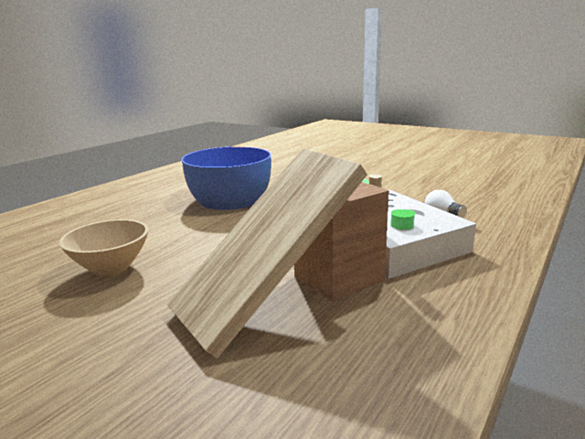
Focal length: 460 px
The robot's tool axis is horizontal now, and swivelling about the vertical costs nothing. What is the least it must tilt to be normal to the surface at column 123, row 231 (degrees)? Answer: 29 deg.
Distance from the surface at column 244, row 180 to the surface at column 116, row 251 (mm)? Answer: 226mm.
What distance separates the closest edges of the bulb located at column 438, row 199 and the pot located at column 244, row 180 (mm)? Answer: 220mm.
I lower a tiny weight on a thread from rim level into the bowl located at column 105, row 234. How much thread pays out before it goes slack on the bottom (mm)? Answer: 38mm.
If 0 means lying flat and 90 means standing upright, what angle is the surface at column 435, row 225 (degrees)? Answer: 1 deg.
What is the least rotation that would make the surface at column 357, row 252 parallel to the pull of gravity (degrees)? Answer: 0 deg.
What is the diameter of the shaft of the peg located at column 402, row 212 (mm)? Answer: 25mm.
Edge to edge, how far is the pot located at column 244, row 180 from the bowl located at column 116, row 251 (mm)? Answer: 136mm.
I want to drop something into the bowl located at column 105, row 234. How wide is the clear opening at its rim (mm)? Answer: 80mm.
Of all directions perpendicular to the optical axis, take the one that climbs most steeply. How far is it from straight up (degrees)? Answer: 21 deg.
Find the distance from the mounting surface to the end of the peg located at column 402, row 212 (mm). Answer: 14mm.
